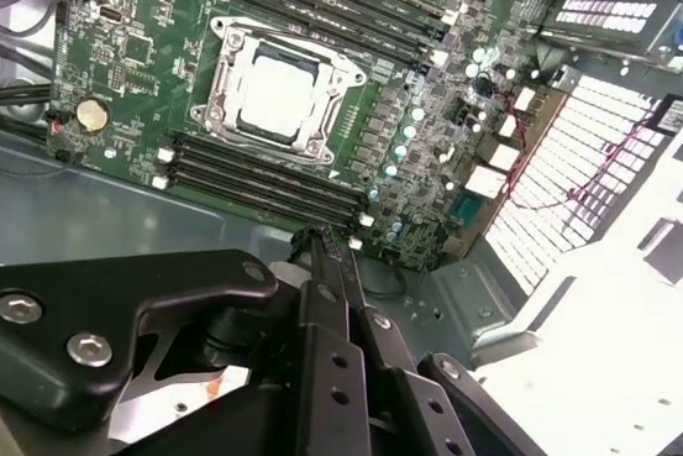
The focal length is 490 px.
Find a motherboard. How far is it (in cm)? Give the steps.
Location: (285, 114)
Endpoints: (50, 134), (492, 134)
Size in pixels = 492 − 50 = 442 px
True size ≈ 31.0 cm
Depth = focal length × true size ÷ size in pixels = 490 × 31.0 ÷ 442 = 34.4 cm
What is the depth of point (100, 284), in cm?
8.8
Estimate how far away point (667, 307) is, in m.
0.437
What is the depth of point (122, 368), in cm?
7.4
